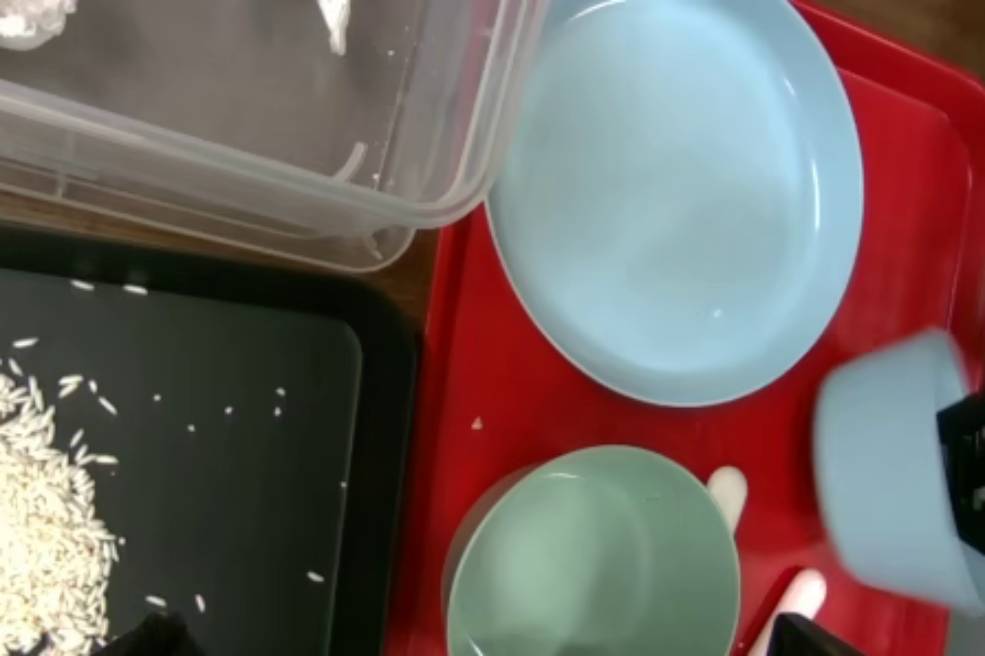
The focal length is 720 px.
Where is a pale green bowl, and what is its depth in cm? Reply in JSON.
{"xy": [596, 560], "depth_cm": 30.5}
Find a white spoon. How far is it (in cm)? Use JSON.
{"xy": [805, 593], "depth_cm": 34.1}
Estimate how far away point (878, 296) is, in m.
0.355
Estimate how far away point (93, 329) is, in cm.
23.7
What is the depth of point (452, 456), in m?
0.283
